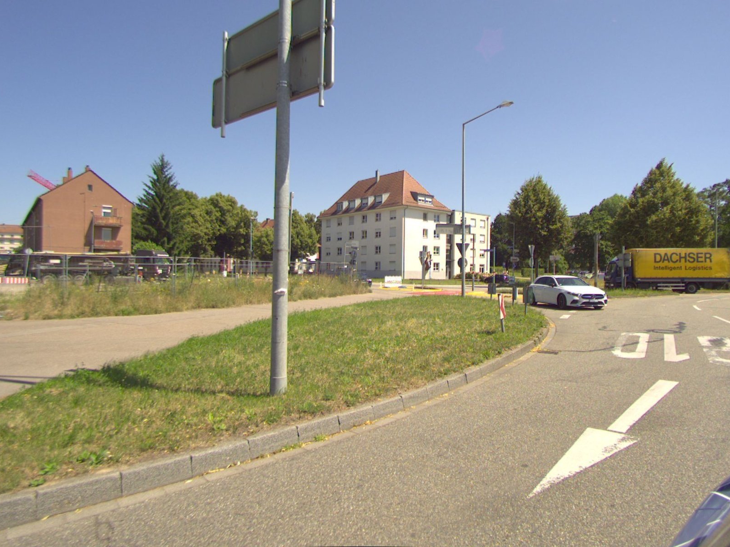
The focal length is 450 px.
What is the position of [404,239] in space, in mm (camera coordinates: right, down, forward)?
(6425, -5218, 72722)

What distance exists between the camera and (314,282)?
86.8 ft

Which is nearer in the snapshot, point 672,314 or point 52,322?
point 52,322

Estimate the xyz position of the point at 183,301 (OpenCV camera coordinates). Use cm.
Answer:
(-662, 96, 1646)

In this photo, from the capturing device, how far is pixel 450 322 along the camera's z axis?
1234 cm

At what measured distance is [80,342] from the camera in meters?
9.58

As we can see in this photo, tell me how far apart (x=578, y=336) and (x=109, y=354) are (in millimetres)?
9890

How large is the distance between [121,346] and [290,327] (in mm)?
3897

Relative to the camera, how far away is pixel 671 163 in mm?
42850

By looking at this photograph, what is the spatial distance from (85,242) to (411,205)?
1777 inches

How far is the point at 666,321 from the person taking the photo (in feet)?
44.0

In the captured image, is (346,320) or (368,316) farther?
(368,316)

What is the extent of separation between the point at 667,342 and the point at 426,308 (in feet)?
27.5

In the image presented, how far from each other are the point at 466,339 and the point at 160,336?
7.02 metres

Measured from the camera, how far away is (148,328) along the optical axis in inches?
464

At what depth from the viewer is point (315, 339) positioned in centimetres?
1018

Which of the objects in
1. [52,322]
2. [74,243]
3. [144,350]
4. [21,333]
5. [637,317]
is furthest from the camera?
[74,243]

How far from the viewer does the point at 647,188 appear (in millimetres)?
44528

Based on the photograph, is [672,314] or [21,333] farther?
[672,314]

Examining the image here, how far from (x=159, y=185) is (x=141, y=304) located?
60.4m

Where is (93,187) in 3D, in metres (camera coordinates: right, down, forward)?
(-33.20, -10.17, 55.03)

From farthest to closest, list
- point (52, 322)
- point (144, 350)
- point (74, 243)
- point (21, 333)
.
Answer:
point (74, 243), point (52, 322), point (21, 333), point (144, 350)

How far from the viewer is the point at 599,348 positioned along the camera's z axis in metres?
8.85
